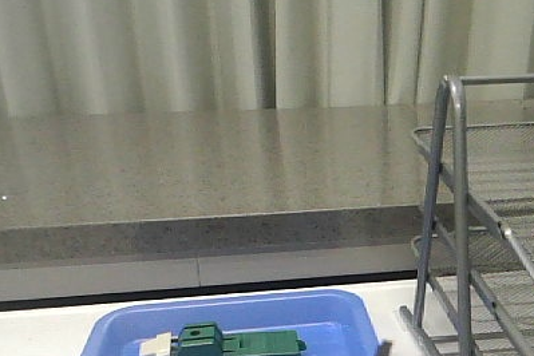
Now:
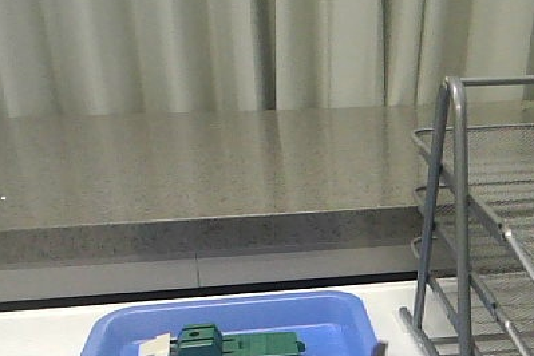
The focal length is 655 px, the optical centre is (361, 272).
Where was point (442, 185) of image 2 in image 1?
[441, 184]
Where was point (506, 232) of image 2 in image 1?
[506, 230]
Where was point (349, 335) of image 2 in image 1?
[350, 334]
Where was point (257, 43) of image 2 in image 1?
[257, 42]
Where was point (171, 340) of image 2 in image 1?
[172, 339]
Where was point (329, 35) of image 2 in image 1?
[329, 34]
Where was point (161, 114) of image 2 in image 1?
[161, 113]
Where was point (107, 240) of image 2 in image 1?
[108, 239]
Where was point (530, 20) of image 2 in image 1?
[530, 19]
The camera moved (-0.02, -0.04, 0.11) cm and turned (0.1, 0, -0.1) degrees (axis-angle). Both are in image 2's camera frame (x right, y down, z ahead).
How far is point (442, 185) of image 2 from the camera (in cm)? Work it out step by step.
In image 1: (441, 184)
Lens distortion: small
With the camera's turn undone = (441, 184) rotated by (-0.1, 0, 0.1) degrees = (441, 185)
Parallax in x = 441 - 442 = -1 px, too small to triangulate
Depth by eye ~ 57.5 cm
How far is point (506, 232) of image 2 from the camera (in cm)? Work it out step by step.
In image 1: (506, 230)
Lens distortion: small
With the camera's turn undone = (506, 230) rotated by (-0.1, 0, 0.1) degrees = (506, 231)
Parallax in y = 231 - 232 = -1 px, too small to triangulate
Depth by eye ~ 40.7 cm
